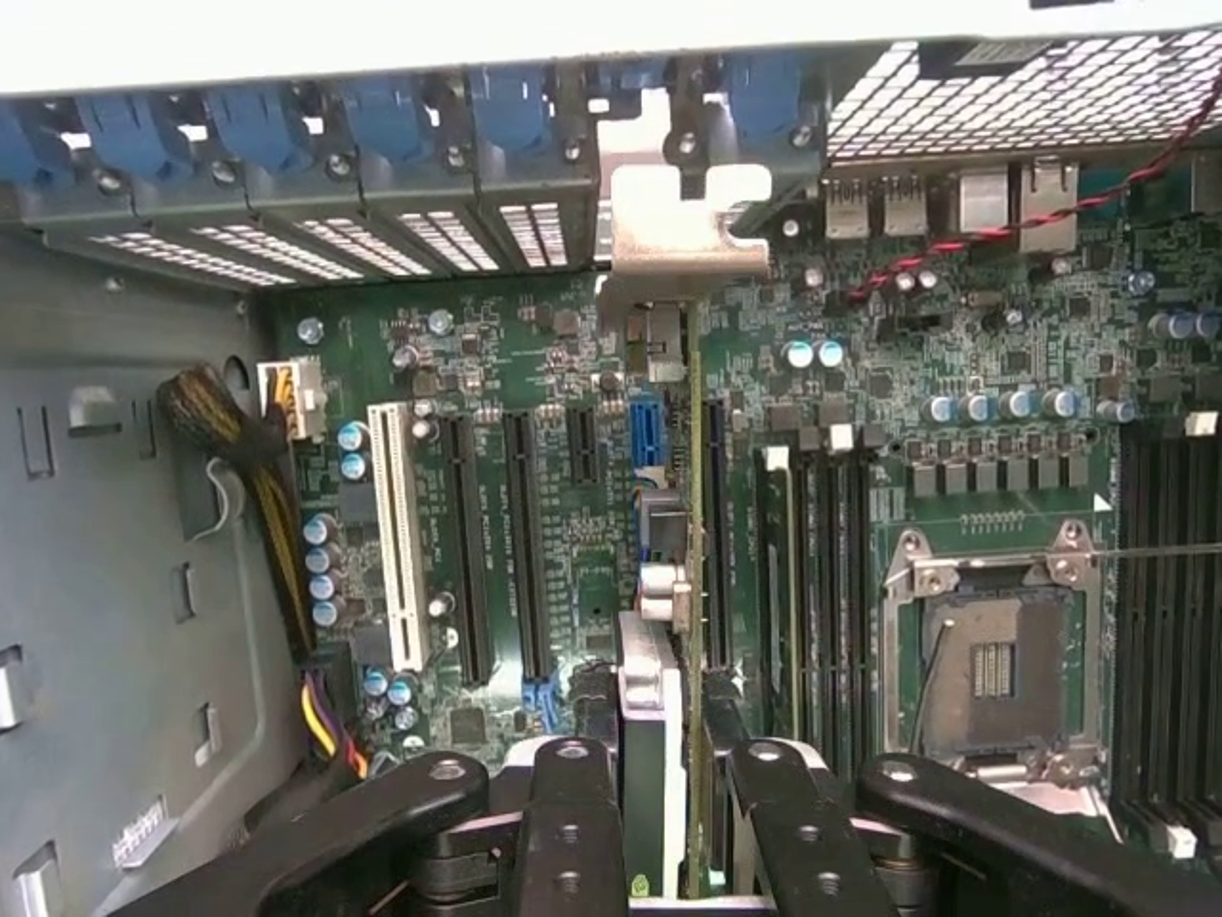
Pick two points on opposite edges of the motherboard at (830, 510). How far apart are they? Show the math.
True size: about 28.6 cm
Endpoints: (302, 510), (1156, 510)
Size in pixels = 1156 - 302 = 854 px
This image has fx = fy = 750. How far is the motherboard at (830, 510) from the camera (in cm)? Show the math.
Depth = focal length * true size / size in pixels = 750 * 28.6 / 854 = 25.1 cm
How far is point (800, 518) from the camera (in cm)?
24.7
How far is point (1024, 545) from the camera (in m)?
0.253
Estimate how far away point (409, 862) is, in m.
0.094
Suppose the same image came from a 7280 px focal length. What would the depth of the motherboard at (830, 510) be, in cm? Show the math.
Depth = focal length * true size / size in pixels = 7280 * 28.6 / 854 = 243.8 cm
